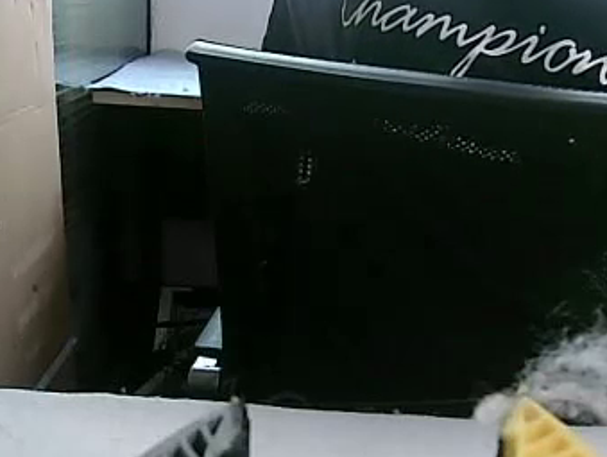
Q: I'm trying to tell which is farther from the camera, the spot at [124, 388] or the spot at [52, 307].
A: the spot at [124, 388]
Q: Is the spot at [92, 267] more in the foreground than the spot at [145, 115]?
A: yes
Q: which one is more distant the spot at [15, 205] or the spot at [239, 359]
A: the spot at [15, 205]
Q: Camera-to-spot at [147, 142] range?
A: 6.3ft
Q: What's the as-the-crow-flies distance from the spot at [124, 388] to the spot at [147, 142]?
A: 1.9ft
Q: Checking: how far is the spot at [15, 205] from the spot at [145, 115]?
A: 2.5ft
